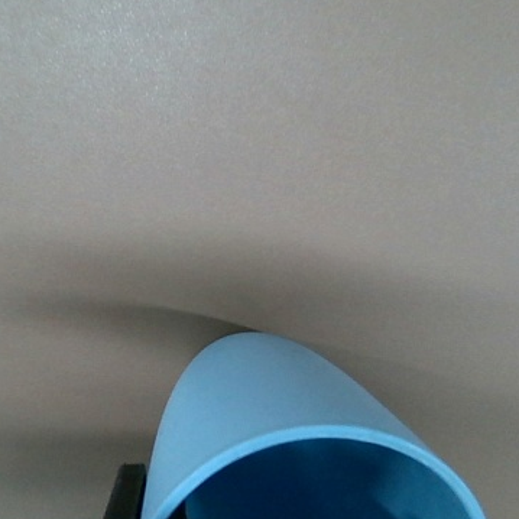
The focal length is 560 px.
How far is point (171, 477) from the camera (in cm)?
12.2
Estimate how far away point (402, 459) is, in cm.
15.2
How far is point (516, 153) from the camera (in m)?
0.20
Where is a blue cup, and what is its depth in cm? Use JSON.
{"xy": [327, 476], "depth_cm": 18.8}
